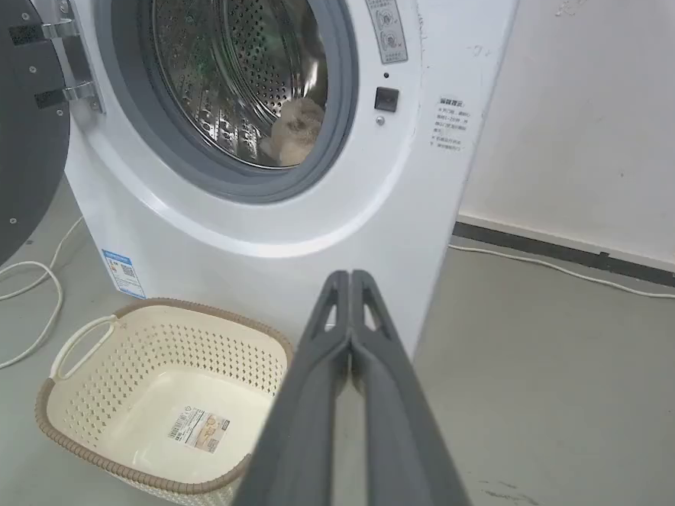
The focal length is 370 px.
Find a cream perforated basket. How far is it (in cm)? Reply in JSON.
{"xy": [154, 409], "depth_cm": 59.7}
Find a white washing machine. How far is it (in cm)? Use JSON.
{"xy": [246, 197], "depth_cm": 51.1}
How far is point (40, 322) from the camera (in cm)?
72.6
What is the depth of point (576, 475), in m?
0.553
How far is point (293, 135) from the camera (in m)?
0.586
